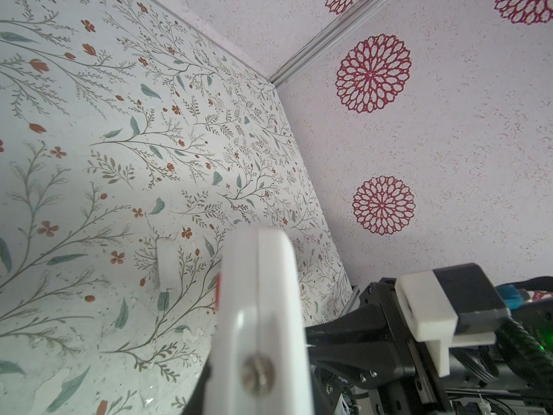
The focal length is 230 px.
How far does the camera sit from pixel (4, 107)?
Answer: 0.193 m
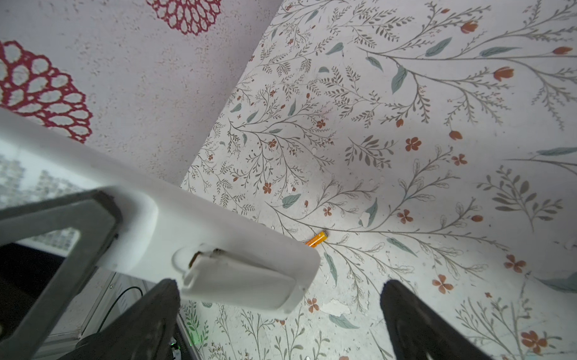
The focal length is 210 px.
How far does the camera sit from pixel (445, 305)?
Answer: 0.199 m
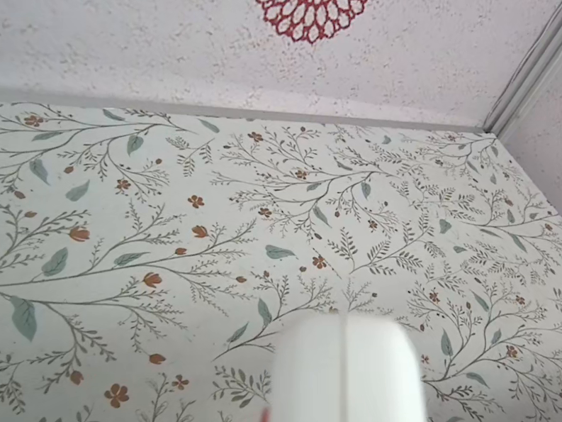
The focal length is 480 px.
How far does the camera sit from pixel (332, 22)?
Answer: 0.672 m
